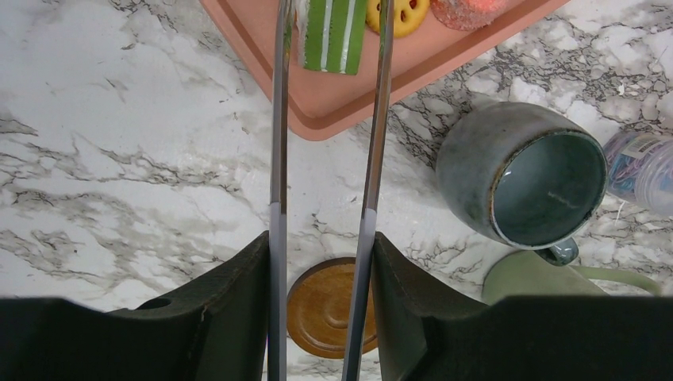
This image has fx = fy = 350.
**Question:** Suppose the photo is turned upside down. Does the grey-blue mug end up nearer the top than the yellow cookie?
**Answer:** Yes.

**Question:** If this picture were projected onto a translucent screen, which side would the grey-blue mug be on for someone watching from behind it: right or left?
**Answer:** Left.

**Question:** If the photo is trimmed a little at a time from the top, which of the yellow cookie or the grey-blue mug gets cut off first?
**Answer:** The yellow cookie.

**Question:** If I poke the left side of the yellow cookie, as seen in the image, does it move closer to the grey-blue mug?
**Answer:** Yes.

